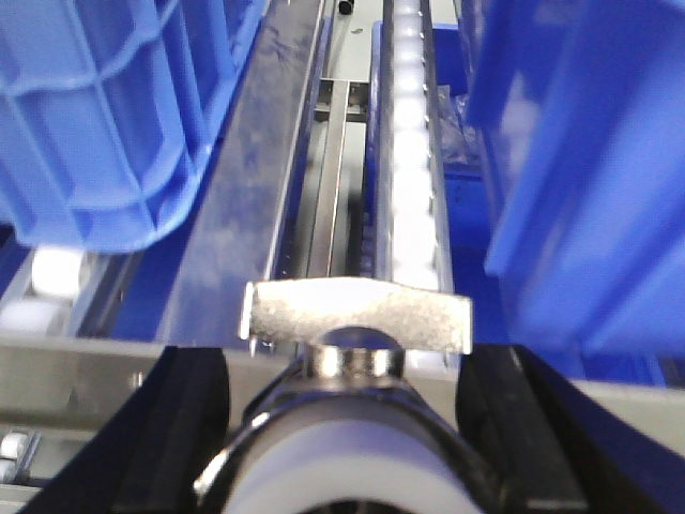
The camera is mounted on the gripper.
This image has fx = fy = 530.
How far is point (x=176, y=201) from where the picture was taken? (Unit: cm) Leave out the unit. 27.3
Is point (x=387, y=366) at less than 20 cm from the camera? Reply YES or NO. YES
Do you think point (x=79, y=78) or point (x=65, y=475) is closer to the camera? point (x=65, y=475)
